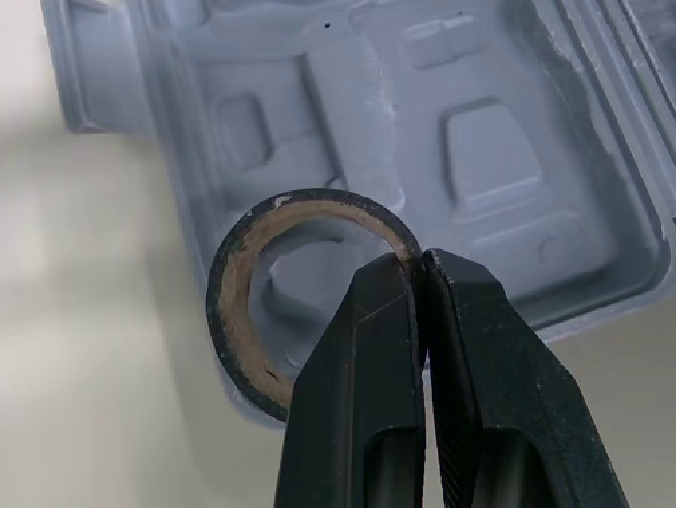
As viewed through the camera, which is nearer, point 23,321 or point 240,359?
point 240,359

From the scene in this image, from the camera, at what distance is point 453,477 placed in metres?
0.070

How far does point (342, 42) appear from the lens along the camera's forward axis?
0.482 feet

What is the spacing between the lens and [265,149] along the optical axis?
146mm

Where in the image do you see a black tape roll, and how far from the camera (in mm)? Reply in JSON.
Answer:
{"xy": [238, 325], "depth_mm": 92}

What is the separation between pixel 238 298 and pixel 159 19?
100 millimetres

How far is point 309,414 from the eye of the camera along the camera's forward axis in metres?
0.062

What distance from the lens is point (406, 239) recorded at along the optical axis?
4.21 inches

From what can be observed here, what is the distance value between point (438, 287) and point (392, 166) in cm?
6.3

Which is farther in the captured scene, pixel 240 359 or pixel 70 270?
pixel 70 270

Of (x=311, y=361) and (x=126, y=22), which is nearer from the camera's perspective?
(x=311, y=361)

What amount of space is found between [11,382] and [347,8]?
0.457 ft

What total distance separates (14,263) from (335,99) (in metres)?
0.100

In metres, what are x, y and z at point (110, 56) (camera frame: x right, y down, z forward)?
(-0.060, -0.052, 0.139)

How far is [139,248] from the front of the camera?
0.489ft

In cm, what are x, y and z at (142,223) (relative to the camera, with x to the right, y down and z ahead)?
(-5.5, -0.9, 15.0)

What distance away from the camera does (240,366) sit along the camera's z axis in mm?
91

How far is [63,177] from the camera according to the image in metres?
0.153
